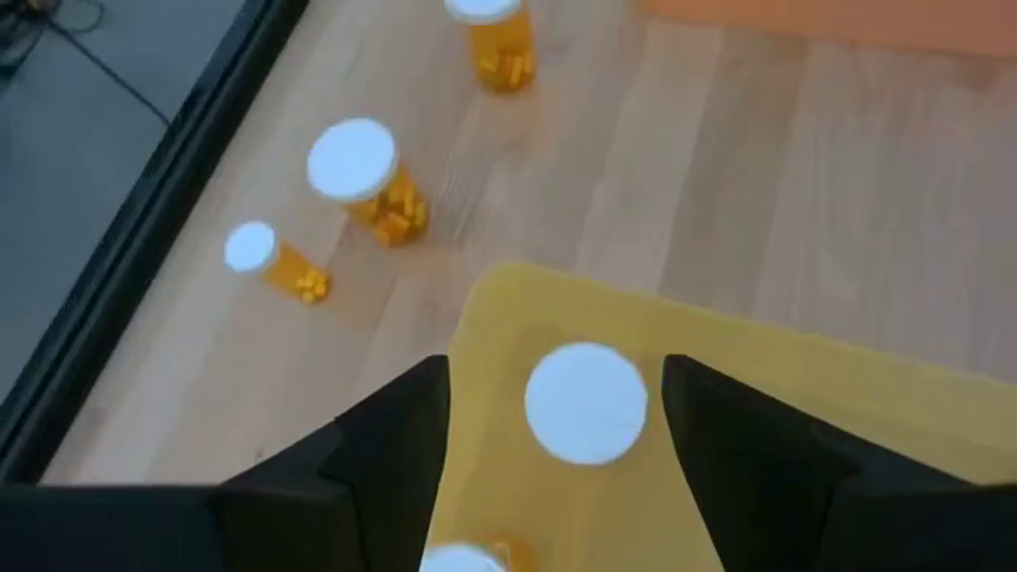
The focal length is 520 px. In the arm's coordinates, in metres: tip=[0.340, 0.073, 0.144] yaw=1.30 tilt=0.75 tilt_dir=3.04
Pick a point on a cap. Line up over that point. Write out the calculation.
Cap: at (587, 402)
Going straight down, the gripper lands at: (577, 429)
Offset right in the image ≈ 0.005 m
Offset up in the image ≈ 0.010 m
Image right, in the arm's axes = (cos(yaw), sin(yaw)) = (cos(1.30), sin(1.30)) = (0.267, 0.964)
Image up, in the arm's axes = (-sin(yaw), cos(yaw)) = (-0.964, 0.267)
Move = offset right × image right + offset up × image up = 0.005 × (0.267, 0.964) + 0.010 × (-0.964, 0.267) = (-0.008, 0.007) m
New position = tip + move = (0.340, 0.073) + (-0.008, 0.007) = (0.332, 0.080) m
Length of the move = √((-0.008)² + 0.007²) = 0.011 m
Lined up to begin with (within 0.02 m)? 0.011 < 0.02, so yes
